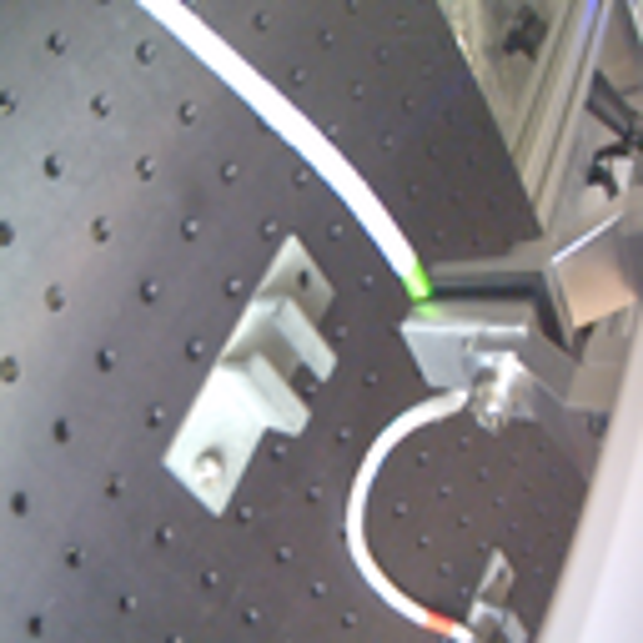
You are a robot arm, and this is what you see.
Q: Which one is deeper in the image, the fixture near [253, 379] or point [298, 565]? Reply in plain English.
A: Between point [298, 565] and the fixture near [253, 379], the object deeper in the scene is point [298, 565].
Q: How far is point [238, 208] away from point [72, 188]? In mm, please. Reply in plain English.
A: Measured point to point, point [238, 208] and point [72, 188] are 68 mm apart.
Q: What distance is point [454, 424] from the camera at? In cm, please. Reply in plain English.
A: From where the picture was taken, point [454, 424] is about 28.8 cm away.
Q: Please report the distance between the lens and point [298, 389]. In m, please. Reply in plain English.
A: Point [298, 389] appears at a camera distance of 0.229 m.
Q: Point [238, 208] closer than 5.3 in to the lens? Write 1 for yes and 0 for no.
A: 0
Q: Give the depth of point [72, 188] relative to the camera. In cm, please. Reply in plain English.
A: Point [72, 188] is at a depth of 17.4 cm.
